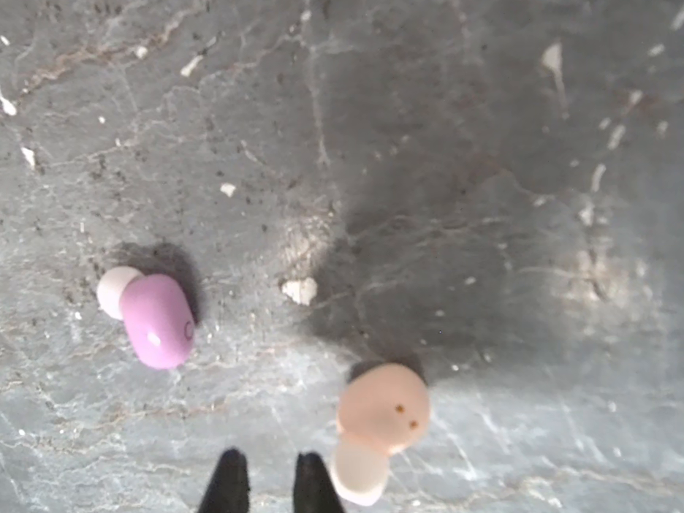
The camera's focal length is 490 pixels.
Operator: Give the true size of the lilac earbud near column 144, row 301 along its longest axis. Don't use digits.
Robot: Three centimetres.
